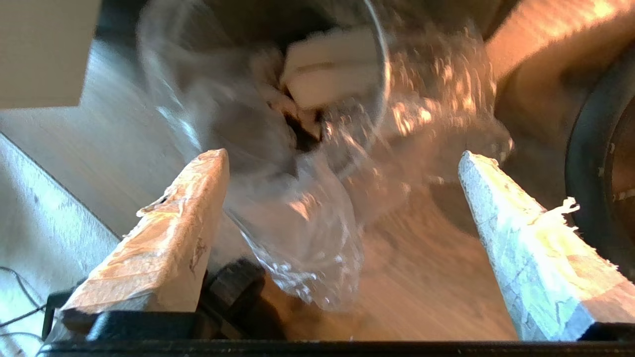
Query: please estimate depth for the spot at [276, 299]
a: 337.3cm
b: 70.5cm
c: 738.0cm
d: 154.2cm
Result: b
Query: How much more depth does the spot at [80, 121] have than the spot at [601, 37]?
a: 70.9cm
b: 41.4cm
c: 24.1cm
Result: b
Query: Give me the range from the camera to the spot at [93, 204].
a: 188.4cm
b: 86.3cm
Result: b
